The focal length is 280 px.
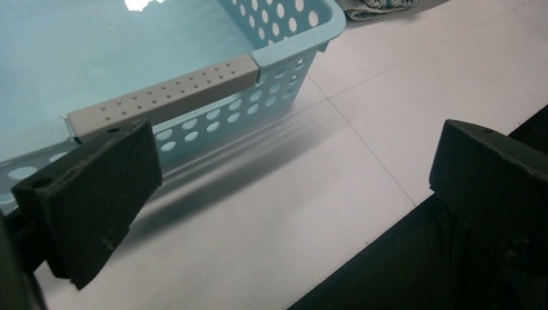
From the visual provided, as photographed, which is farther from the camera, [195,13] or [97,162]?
[195,13]

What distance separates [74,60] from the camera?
205 millimetres

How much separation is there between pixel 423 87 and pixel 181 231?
0.782 ft

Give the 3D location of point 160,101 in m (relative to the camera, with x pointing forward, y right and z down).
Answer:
(0.112, -0.045, -0.021)

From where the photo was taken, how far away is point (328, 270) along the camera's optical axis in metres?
0.17

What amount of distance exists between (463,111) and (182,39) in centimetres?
25.4

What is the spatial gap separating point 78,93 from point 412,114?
260mm

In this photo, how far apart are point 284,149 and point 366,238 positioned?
0.266 ft

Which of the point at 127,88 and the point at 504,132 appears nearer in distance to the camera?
the point at 127,88

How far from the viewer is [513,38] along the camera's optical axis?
313 millimetres

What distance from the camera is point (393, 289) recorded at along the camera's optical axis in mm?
227

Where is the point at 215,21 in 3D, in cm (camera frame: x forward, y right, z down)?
(24.8, -5.1, -11.8)

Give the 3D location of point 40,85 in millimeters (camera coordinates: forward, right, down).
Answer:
(192, -160, -47)

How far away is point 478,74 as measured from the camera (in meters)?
0.28

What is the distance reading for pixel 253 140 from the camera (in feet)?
0.66

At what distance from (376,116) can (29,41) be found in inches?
10.74

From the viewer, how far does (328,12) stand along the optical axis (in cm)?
15.6

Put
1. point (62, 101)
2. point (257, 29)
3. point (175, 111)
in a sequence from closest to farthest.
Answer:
point (175, 111)
point (62, 101)
point (257, 29)

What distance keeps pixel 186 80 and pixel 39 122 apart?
0.13 m

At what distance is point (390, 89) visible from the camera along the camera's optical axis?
24.7 centimetres

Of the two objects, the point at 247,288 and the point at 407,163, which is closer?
the point at 247,288

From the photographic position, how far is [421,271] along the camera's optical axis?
0.24 metres

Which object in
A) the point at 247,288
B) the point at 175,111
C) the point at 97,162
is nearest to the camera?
the point at 97,162
